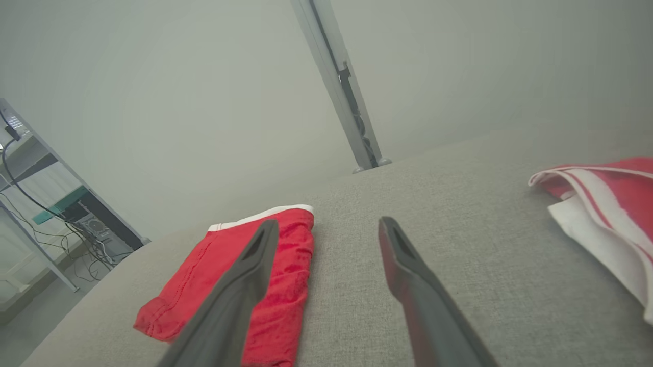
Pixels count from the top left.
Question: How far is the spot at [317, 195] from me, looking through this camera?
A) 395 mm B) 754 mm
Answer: A

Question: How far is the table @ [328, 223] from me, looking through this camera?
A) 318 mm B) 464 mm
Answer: A

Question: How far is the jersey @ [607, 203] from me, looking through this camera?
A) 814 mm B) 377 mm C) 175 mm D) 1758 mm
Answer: C

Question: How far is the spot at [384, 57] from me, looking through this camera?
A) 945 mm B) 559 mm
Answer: B

